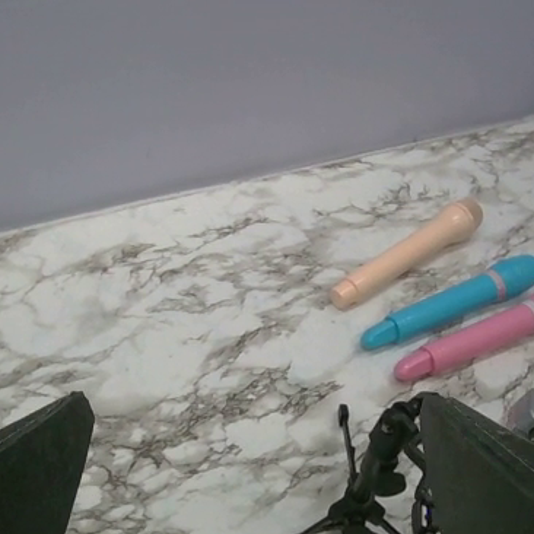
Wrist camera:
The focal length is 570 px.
The Euclidean distance from the gripper fingertips to the mic stand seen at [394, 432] is 224 mm.
